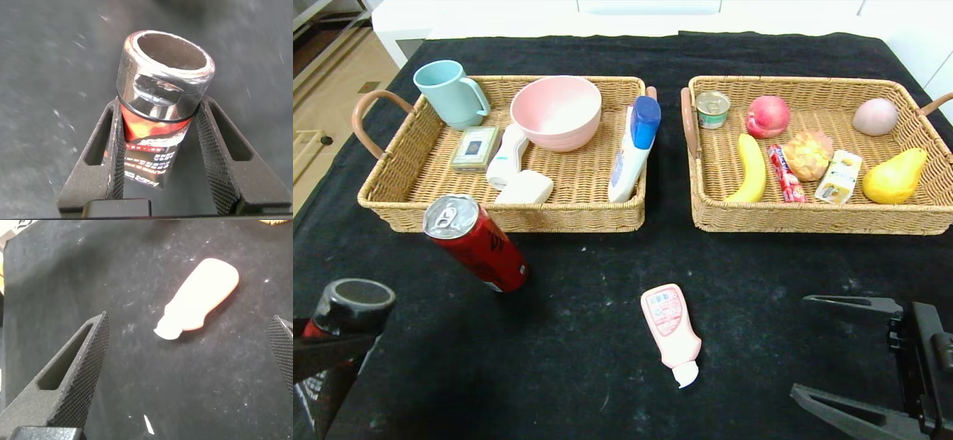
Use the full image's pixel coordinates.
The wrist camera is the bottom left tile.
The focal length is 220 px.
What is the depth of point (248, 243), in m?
0.304
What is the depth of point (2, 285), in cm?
51.3
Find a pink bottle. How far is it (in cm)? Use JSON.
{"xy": [204, 293], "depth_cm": 25.8}
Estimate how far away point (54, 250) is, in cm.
50.1
